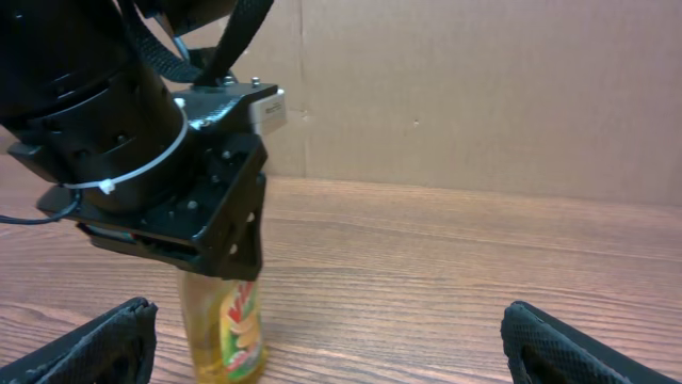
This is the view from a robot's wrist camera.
1. As seen in the photo, which lies farther from the camera: the spot at pixel 355,364 or the spot at pixel 319,83?
the spot at pixel 319,83
2. Is the spot at pixel 272,120 further back in the scene than the spot at pixel 333,81? (yes/no)
no
3. Work out whether the spot at pixel 478,240 or the spot at pixel 314,313 is the more distant one.
the spot at pixel 478,240
4. I'd like to know the distance between the spot at pixel 314,313 and the spot at pixel 478,240. Use millimetres.
252 millimeters
5. what depth is the spot at pixel 680,128 at
Use millimetres.
512 millimeters
6. Distance between the spot at pixel 680,128 and the spot at pixel 333,81 please
Use millimetres.
531 millimeters
7. dist the spot at pixel 272,120 to the spot at pixel 319,83? Use millimetres.
383 millimeters
